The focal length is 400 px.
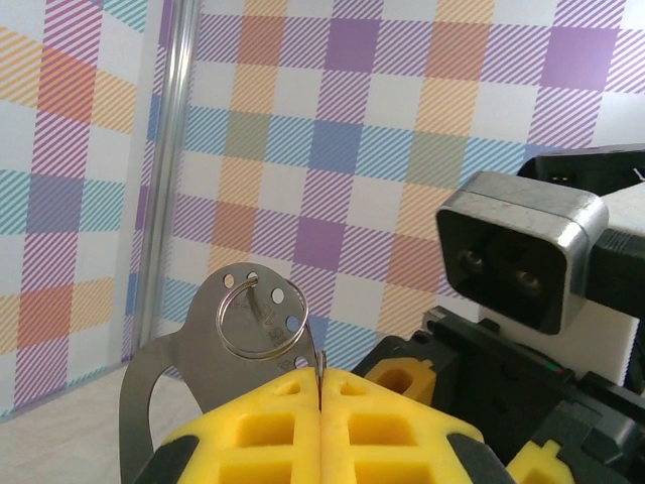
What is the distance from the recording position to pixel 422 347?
152 mm

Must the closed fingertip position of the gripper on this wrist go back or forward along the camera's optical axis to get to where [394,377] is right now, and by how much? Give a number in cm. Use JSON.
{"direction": "forward", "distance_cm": 5.0}

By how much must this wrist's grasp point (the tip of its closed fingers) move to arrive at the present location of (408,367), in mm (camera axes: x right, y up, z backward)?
(32, -10, -50)

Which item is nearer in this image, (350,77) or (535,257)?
(535,257)

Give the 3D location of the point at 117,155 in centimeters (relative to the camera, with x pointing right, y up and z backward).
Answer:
(-35.4, 15.6, -69.9)

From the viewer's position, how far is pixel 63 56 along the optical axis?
571 millimetres

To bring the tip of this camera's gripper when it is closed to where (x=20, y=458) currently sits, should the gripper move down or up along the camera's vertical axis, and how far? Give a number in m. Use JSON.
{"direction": "down", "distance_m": 0.228}

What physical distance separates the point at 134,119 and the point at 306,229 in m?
0.38

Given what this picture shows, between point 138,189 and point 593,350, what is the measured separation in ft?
2.56

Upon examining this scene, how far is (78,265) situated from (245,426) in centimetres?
70.8

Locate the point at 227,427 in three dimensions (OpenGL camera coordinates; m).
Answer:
(-0.015, -0.031, -0.067)

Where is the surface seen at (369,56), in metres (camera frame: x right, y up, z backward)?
(0.091, 0.322, -0.681)

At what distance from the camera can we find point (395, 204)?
0.69 m

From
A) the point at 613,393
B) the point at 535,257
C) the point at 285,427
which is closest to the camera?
the point at 285,427

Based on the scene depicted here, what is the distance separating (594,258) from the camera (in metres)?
0.10

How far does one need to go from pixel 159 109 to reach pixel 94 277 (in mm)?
344

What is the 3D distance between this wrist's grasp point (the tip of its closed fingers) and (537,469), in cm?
6.7

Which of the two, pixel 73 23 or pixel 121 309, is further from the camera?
pixel 121 309

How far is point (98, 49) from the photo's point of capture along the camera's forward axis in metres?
0.62

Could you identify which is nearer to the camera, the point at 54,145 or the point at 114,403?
the point at 54,145

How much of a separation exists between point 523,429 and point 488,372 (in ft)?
0.07

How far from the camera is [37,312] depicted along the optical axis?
60.5 cm

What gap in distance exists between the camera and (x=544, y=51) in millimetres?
601

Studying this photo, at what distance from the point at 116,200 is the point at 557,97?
757 millimetres

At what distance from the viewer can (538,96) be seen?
60.7 centimetres

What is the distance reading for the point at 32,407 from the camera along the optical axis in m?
0.59

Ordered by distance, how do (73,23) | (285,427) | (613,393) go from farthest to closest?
(73,23)
(613,393)
(285,427)
